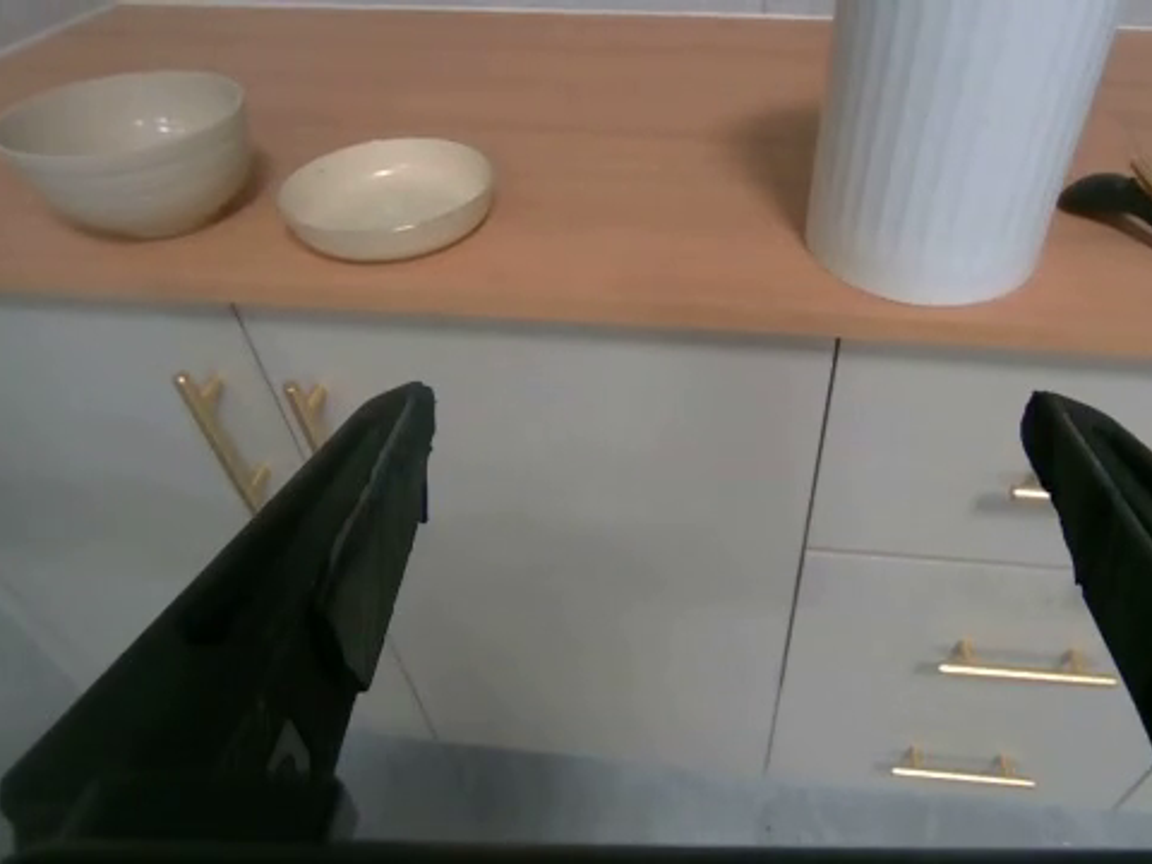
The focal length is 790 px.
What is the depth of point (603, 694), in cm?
75.5
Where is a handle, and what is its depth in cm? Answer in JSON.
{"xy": [202, 394], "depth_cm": 51.4}
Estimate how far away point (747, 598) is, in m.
0.618
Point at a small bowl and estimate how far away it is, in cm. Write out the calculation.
Position in the image: (387, 200)
Opposite edges: (279, 200), (490, 200)
Span in pixels = 490 - 279 = 211 px
Real span: about 12.5 cm
Depth = focal length * real span / span in pixels = 790 * 12.5 / 211 = 46.8 cm
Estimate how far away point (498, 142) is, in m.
0.577
